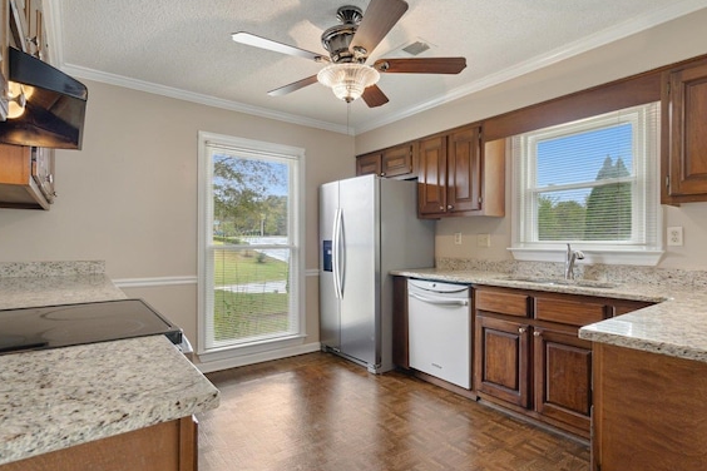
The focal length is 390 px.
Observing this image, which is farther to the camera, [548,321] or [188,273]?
[188,273]

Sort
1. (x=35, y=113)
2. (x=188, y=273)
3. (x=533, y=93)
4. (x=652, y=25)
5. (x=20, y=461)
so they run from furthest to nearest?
(x=188, y=273), (x=533, y=93), (x=652, y=25), (x=35, y=113), (x=20, y=461)

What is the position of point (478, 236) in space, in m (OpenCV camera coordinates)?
(1.12, 0.01, 3.53)

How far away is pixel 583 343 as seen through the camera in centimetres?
229

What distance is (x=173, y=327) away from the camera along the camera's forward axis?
1246 millimetres

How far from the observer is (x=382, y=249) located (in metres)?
3.50

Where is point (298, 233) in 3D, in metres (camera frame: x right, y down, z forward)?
(-0.58, -0.02, 4.09)

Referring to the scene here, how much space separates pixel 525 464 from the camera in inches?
81.8

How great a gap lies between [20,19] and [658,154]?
127 inches

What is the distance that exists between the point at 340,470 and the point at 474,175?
239 cm

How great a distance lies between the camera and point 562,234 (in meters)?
3.04

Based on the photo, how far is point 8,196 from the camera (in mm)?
2057

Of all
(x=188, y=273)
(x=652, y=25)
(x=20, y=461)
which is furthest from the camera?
(x=188, y=273)

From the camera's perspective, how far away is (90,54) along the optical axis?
269 centimetres

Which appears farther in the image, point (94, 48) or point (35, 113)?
point (94, 48)

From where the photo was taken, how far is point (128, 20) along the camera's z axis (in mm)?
2293

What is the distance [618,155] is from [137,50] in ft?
11.2

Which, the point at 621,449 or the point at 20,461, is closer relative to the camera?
the point at 20,461

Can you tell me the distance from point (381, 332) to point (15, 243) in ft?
9.35

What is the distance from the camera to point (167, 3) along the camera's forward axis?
2.12 meters

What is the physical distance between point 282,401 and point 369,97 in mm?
2245

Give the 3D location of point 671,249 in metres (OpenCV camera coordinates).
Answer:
(1.93, 0.09, 2.40)

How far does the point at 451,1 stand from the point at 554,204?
176 centimetres
